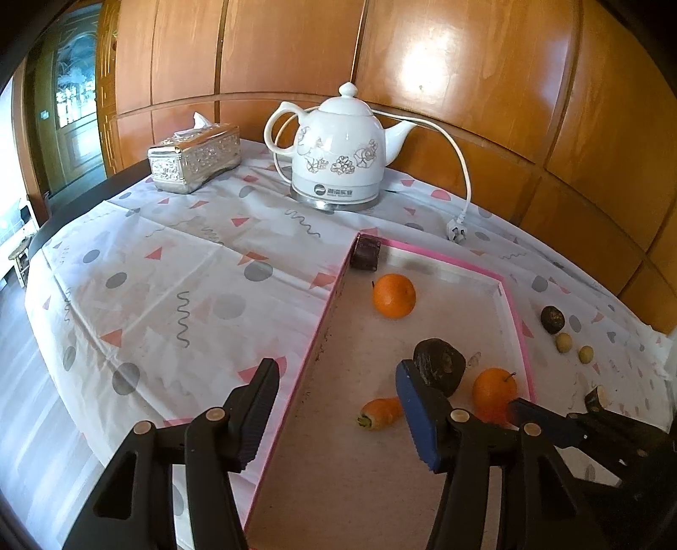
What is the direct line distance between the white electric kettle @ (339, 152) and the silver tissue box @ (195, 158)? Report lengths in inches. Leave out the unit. 10.4
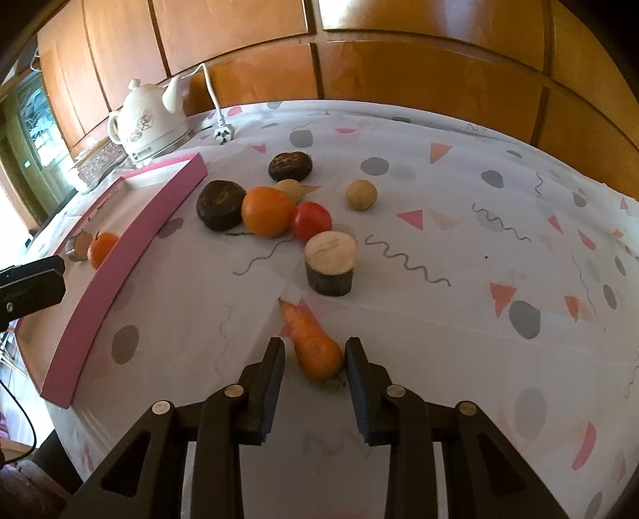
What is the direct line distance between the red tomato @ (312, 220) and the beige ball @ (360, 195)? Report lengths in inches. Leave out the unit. 2.1
